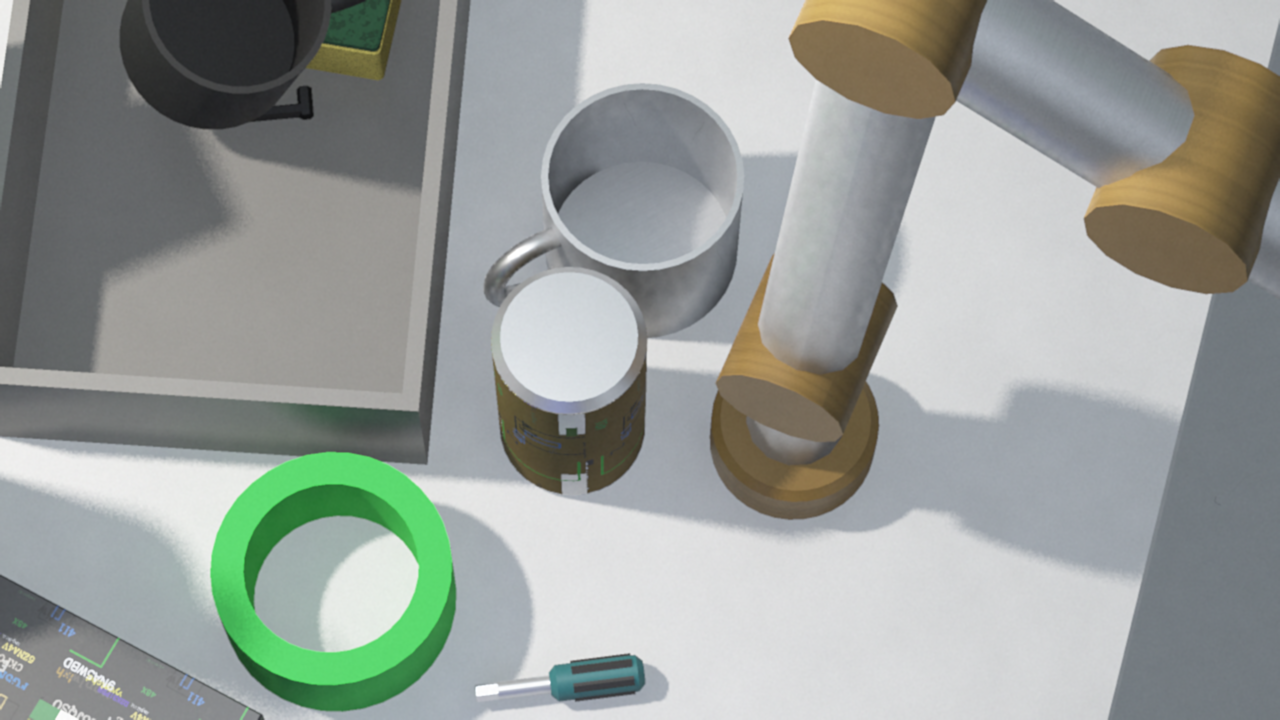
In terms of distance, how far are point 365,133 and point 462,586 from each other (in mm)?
225

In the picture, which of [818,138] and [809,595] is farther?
[809,595]

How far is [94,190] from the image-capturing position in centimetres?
158.8

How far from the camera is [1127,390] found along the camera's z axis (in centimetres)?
156.1

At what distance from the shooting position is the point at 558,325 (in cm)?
144.0

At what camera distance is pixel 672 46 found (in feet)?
5.309

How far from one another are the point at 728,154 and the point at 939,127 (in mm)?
133

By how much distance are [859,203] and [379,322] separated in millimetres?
404

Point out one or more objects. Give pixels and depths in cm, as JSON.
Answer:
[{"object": "screwdriver", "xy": [575, 680], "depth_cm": 149.6}]

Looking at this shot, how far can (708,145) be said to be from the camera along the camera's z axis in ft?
5.063

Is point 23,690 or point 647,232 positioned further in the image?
point 647,232

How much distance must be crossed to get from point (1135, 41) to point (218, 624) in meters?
0.511

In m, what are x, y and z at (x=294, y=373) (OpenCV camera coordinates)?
(-0.158, 0.006, 1.558)

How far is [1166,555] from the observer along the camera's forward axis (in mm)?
2278

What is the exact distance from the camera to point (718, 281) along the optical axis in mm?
1546

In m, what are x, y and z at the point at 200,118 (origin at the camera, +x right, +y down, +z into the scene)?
(-0.197, -0.108, 1.535)

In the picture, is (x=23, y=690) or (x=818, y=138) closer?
(x=818, y=138)

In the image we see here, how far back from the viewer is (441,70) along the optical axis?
153.1cm
